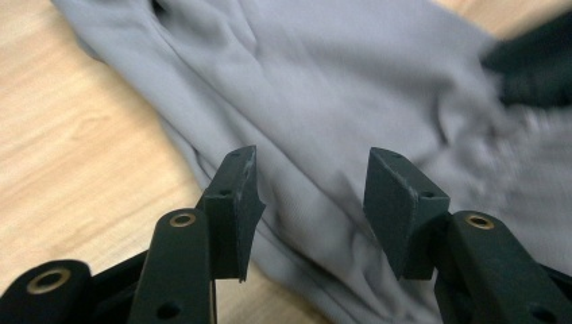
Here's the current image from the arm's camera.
[request] is point column 227, row 208 more distant from the lens than the trousers at pixel column 337, row 87
[reply] Nope
[request] How far is point column 239, row 297 from me, looking through this camera?
[reply] 0.117 meters
[request] Q: distance between the trousers at pixel column 337, row 87 and point column 439, row 39?
[reply] 0.073 meters
[request] Roughly how far is point column 227, row 208 from point column 383, row 62 in the actual scene?
[reply] 0.135 meters
[request] From where the camera sits, does point column 525, row 303 lie nearer than point column 410, row 235?
[reply] Yep
[request] Estimate the camera's range to point column 383, row 62.
[reply] 0.166 meters
[request] Going by depth from the camera, is point column 439, row 39 the nearer one relative to point column 205, row 169?
[reply] Nope
